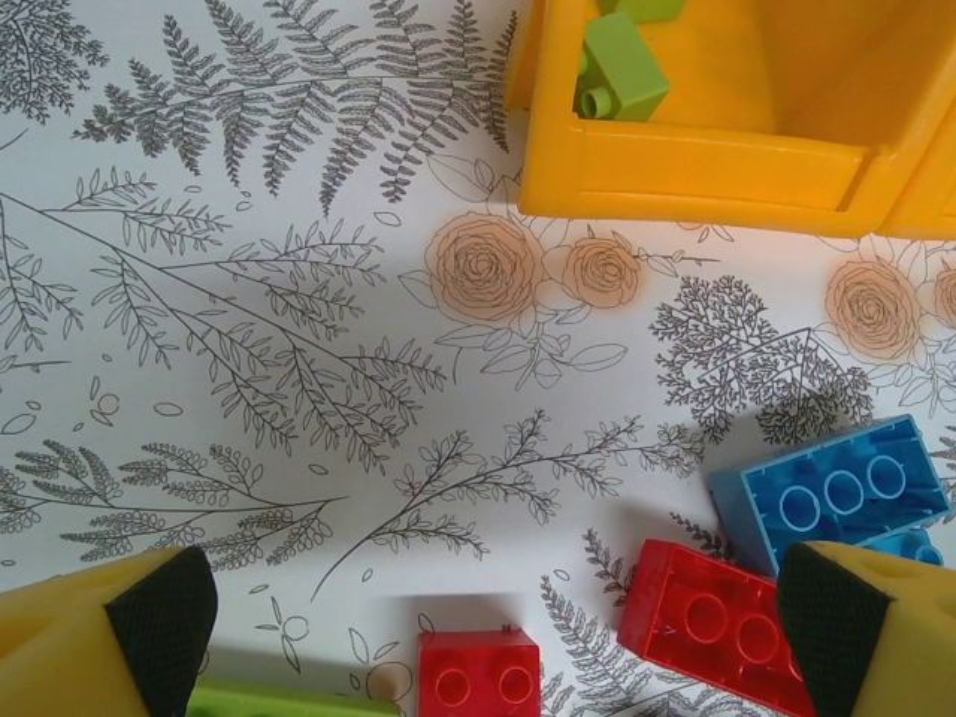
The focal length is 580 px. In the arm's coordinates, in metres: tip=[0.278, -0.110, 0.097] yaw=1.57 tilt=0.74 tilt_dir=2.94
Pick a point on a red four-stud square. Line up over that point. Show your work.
Red four-stud square: at (472, 672)
Where the gripper would land: (444, 549)
Offset right in the picture ~ 0.006 m
Offset up in the picture ~ -0.030 m
Picture right, in the arm's axes = (cos(yaw), sin(yaw)) = (cos(1.57), sin(1.57)) = (0.001, 1.000)
Picture up, in the arm's axes = (-sin(yaw), cos(yaw)) = (-1.000, 0.001)
Move = offset right * picture right + offset up * picture up = 0.006 * (0.001, 1.000) + (-0.030) * (-1.000, 0.001) = (0.030, 0.006) m
Goal = tip + move = (0.278, -0.110) + (0.030, 0.006) = (0.308, -0.104) m
Length of the move = sqrt(0.030**2 + 0.006**2) = 0.031 m
Lined up to begin with (within 0.02 m)? 0.031 >= 0.02, so no
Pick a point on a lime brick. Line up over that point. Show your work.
Lime brick: at (622, 82)
Where the gripper would land: (444, 549)
Offset right in the picture ~ 0.052 m
Offset up in the picture ~ 0.139 m
Picture right, in the arm's axes = (cos(yaw), sin(yaw)) = (cos(1.57), sin(1.57)) = (0.001, 1.000)
Picture up, in the arm's axes = (-sin(yaw), cos(yaw)) = (-1.000, 0.001)
Move = offset right * picture right + offset up * picture up = 0.052 * (0.001, 1.000) + 0.139 * (-1.000, 0.001) = (-0.139, 0.052) m
Goal = tip + move = (0.278, -0.110) + (-0.139, 0.052) = (0.139, -0.058) m
Length of the move = sqrt((-0.139)**2 + 0.052**2) = 0.148 m
Lined up to begin with (within 0.02 m)? 0.148 >= 0.02, so no
